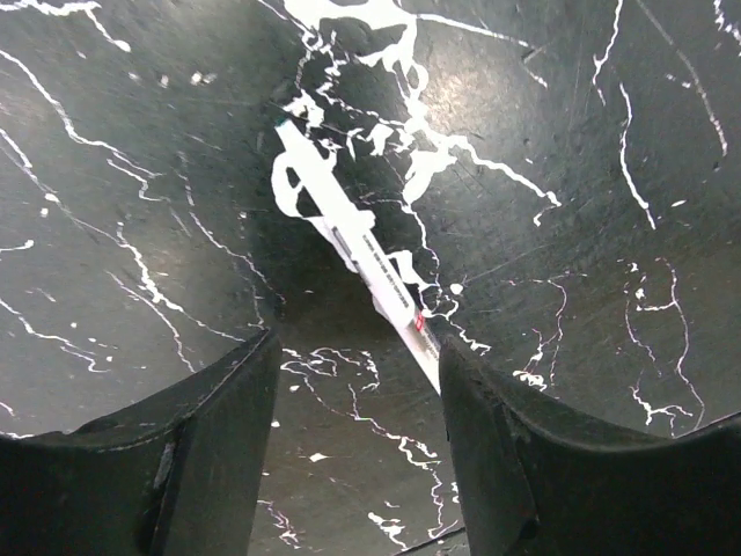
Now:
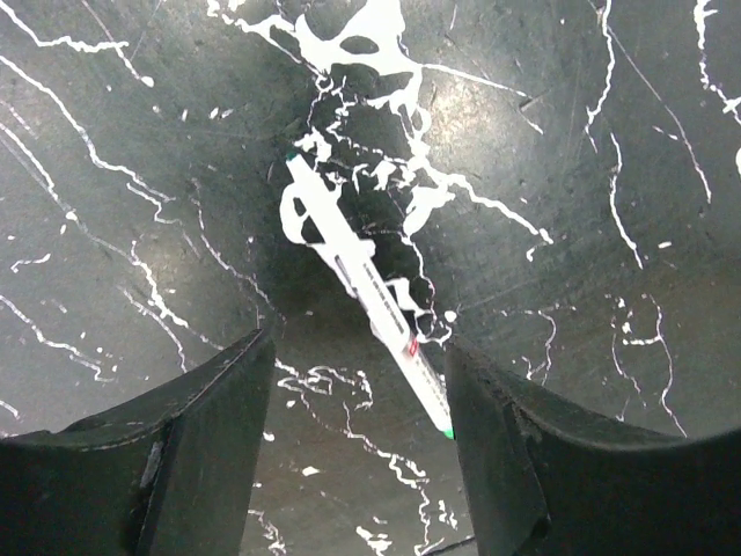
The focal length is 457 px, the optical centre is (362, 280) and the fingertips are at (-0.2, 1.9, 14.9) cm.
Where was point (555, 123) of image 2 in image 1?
[560, 75]
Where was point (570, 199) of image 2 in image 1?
[578, 158]
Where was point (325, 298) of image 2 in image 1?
[324, 275]
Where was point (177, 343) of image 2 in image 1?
[173, 329]
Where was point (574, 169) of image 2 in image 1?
[582, 125]
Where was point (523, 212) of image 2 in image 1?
[529, 174]
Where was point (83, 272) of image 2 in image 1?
[69, 258]
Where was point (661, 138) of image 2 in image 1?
[673, 86]
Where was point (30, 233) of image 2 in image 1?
[10, 218]
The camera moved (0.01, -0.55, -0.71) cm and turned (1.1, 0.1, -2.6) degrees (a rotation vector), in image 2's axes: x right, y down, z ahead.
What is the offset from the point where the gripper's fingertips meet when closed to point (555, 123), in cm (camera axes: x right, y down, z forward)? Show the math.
Same point in image 1: (560, 75)
Lens distortion: small
With the camera's turn undone = (560, 75) rotated by (-1.1, -0.1, 2.6) degrees = (566, 95)
Shift in y = 95 - 123 = -28 px
Pixels from centre = 95 - 280 = -185 px
Depth = (focal length * move down - pixels from centre * move ahead) / shift = (457 * (-0.55) - (-185) * (-0.71)) / (-28) = (-251.35 - 131.35) / (-28) = -382.7 / (-28) = 13.7 cm
Right of the camera = (x - centre x) * depth / focal length = (555 - 362) * 13.7 / 457 = 5.8 cm
Down from the camera = (y - centre y) * depth / focal length = (123 - 280) * 13.7 / 457 = -4.7 cm
From the fingertips = (right, down, depth) - fingertips = (5.8, -4.7, 13.7) - (-0.2, 1.9, 14.9) = (6.0, -6.6, -1.2) cm
If I closed now, would that point be between the fingertips? no
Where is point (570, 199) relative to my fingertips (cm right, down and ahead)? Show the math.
Same point in image 1: (578, 158)
Lens distortion: small
With the camera's turn undone = (578, 158) rotated by (-1.1, -0.1, 2.6) degrees = (581, 177)
Shift in y = 177 - 199 = -22 px
Pixels from centre = 177 - 280 = -103 px
Depth = (focal length * move down - pixels from centre * move ahead) / shift = (457 * (-0.55) - (-103) * (-0.71)) / (-22) = (-251.35 - 73.13) / (-22) = -324.48 / (-22) = 14.7 cm
Right of the camera = (x - centre x) * depth / focal length = (570 - 362) * 14.7 / 457 = 6.7 cm
Down from the camera = (y - centre y) * depth / focal length = (199 - 280) * 14.7 / 457 = -2.6 cm
From the fingertips = (right, down, depth) - fingertips = (6.7, -2.6, 14.7) - (-0.2, 1.9, 14.9) = (6.9, -4.5, -0.2) cm
If I closed now, would that point be between the fingertips? no
